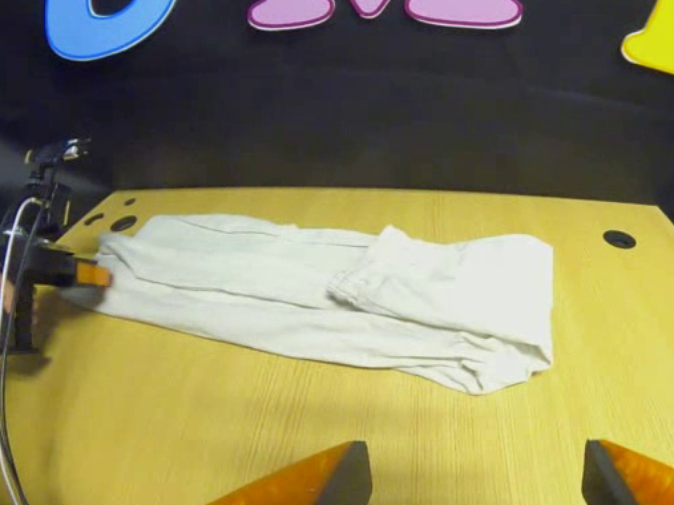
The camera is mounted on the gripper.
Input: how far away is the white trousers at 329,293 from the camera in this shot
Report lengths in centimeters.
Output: It's 51.0 centimeters away.
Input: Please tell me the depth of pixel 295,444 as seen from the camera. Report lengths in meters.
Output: 0.344 meters.
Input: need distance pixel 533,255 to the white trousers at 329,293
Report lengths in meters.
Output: I get 0.259 meters.
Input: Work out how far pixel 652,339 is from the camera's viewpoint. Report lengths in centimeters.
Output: The depth is 37.9 centimeters.
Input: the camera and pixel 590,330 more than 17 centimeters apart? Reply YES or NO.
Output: YES
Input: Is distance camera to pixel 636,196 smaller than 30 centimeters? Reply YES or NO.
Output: NO
